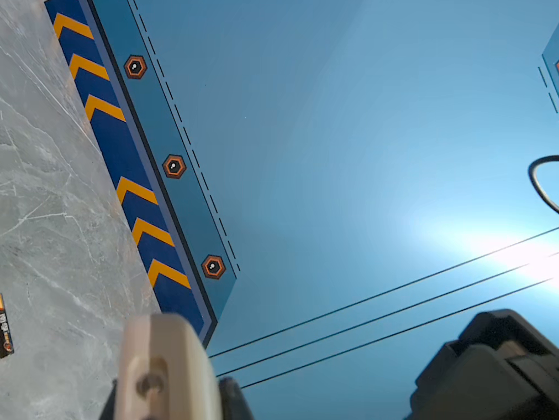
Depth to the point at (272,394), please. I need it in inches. 30.0 in
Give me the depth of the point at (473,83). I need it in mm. 744 mm
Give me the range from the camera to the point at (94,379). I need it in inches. 13.9 in
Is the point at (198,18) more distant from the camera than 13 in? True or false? true
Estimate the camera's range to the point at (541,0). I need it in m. 0.744 m
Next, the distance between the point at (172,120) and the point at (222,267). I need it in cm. 28.3 cm
